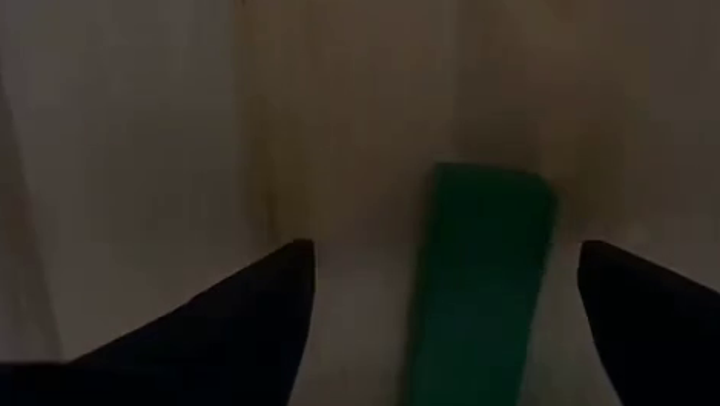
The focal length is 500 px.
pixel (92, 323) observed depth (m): 0.12
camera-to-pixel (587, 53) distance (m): 0.10
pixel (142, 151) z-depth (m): 0.11
